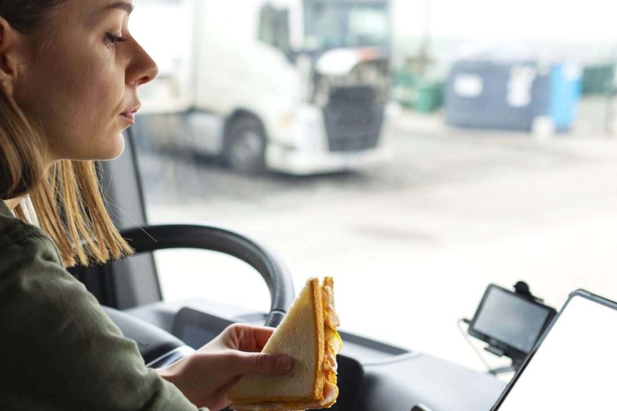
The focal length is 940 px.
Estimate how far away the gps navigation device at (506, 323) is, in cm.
165.0
